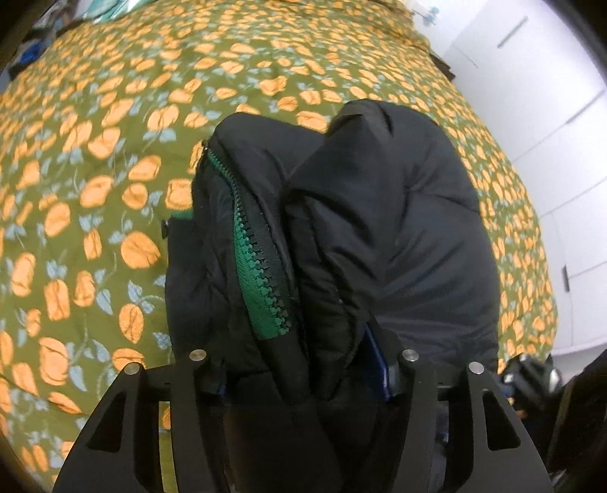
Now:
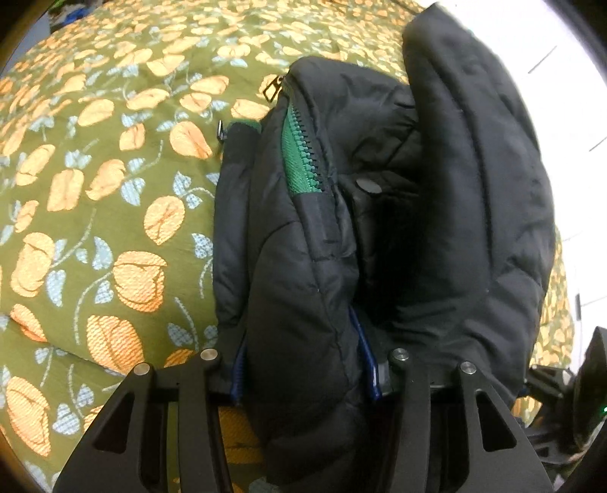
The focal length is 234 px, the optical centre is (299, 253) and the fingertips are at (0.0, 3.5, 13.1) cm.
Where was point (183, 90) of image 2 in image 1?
[123, 179]
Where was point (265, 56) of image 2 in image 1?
[194, 115]
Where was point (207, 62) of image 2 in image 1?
[139, 140]
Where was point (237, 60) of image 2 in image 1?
[166, 131]
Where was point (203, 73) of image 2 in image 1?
[138, 153]
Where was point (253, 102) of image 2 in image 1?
[184, 181]
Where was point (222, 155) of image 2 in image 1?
[167, 252]
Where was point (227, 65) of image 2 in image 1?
[156, 142]
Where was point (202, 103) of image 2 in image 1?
[141, 198]
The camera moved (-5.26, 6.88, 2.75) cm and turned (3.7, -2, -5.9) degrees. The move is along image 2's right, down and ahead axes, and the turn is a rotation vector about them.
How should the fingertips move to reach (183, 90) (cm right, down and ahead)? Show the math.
Same point in image 1: (123, 179)
Lens distortion: too large to triangulate
Depth ≈ 14.7 cm
Right of the camera ≈ -10.1 cm
Down from the camera ≈ -14.2 cm
From the fingertips = (right, down, depth) − fingertips = (-10.1, -14.2, 14.7) − (0.0, 3.5, 13.1) = (-10.1, -17.7, 1.6) cm
Between the fingers? no
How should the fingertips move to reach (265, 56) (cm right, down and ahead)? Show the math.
Same point in image 1: (194, 115)
Lens distortion: too large to triangulate
Depth ≈ 18.0 cm
Right of the camera ≈ -3.7 cm
Down from the camera ≈ -21.0 cm
From the fingertips = (right, down, depth) − fingertips = (-3.7, -21.0, 18.0) − (0.0, 3.5, 13.1) = (-3.7, -24.5, 4.9) cm
Between the fingers? no
